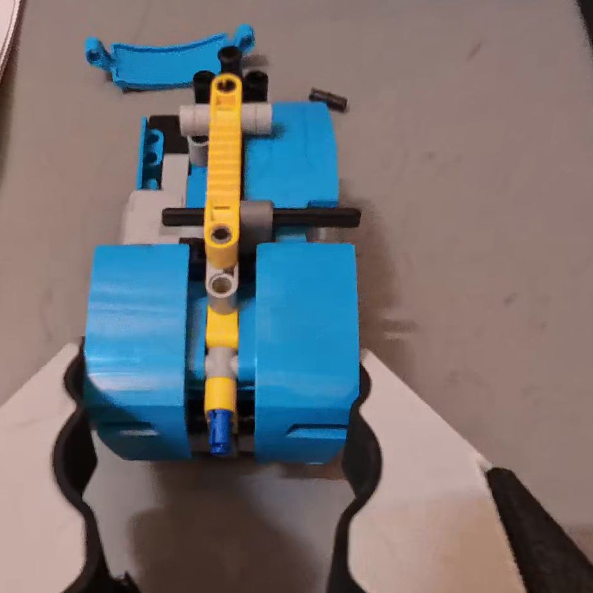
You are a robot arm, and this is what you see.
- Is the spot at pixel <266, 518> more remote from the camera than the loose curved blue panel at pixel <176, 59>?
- No
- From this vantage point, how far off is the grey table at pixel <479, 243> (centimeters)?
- The grey table at pixel <479, 243> has a depth from the camera of 21.6 centimeters.
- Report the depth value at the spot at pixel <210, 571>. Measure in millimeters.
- Looking through the camera, the spot at pixel <210, 571> is about 138 millimeters away.
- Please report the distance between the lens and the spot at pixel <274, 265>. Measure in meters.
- The spot at pixel <274, 265> appears at a camera distance of 0.127 meters.
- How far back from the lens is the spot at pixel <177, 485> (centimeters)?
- Along the camera's viewing axis, the spot at pixel <177, 485> is 15.0 centimeters out.
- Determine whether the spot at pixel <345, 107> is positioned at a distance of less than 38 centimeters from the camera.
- Yes
